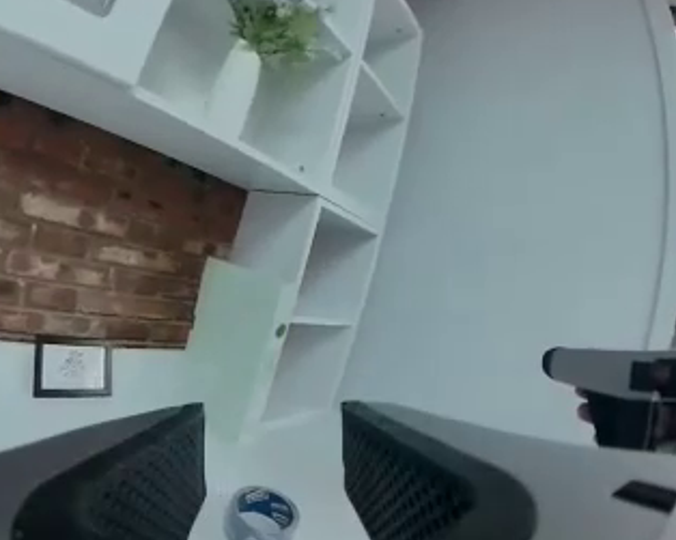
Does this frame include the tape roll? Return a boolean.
true
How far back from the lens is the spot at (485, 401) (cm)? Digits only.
99.7
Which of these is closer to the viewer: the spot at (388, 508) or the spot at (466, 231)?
spot at (388, 508)
